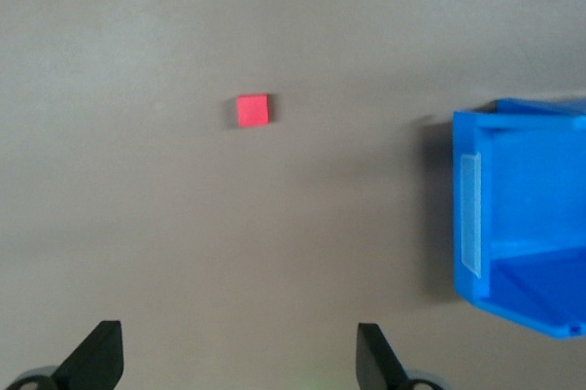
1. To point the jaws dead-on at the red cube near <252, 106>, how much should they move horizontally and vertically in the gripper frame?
left: 3 mm, up: 143 mm
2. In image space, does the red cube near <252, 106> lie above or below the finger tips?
above
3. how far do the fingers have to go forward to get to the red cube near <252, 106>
327 mm
